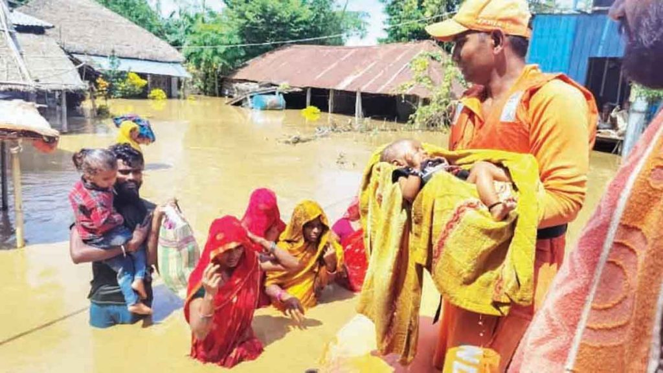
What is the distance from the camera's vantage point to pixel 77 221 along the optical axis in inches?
150

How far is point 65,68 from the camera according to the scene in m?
15.8

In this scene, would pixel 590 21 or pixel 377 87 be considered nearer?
pixel 590 21

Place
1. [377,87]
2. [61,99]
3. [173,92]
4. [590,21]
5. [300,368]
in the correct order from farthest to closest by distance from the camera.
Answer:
1. [173,92]
2. [377,87]
3. [61,99]
4. [590,21]
5. [300,368]

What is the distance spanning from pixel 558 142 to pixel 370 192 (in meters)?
0.92

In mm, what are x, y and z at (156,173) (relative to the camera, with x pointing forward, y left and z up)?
(10656, 3619, 274)

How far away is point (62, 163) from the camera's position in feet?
37.2

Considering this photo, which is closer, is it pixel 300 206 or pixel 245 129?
pixel 300 206

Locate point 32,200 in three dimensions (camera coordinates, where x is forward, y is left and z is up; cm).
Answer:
(824, 478, -22)

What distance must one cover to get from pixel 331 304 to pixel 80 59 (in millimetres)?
23556

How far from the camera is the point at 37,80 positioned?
12922mm

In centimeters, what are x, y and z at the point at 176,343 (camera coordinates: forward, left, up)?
(402, 121, -122)

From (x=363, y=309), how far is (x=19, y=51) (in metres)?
12.9

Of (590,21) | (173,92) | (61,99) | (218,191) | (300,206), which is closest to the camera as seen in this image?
(300,206)

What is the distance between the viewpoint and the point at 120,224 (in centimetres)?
387

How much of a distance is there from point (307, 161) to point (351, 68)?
1278 centimetres

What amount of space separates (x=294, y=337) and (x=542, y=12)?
49.5 feet

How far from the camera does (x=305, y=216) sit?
444 cm

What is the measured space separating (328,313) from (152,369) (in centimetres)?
162

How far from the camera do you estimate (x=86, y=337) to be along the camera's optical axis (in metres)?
4.07

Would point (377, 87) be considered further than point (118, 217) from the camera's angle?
Yes

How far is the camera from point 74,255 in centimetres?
375

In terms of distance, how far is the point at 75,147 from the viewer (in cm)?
1318
